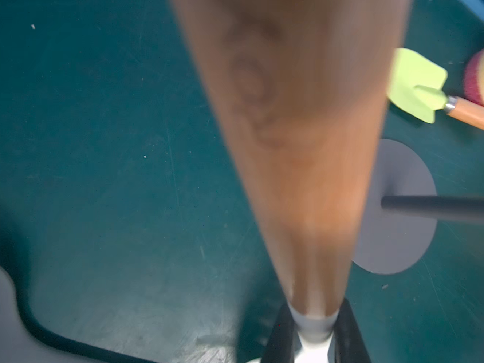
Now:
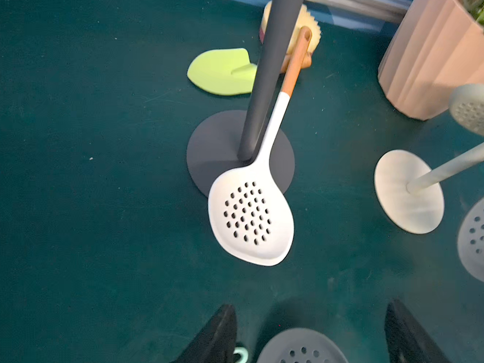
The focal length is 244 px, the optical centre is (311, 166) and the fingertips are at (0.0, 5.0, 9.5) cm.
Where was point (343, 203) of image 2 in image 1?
[453, 316]
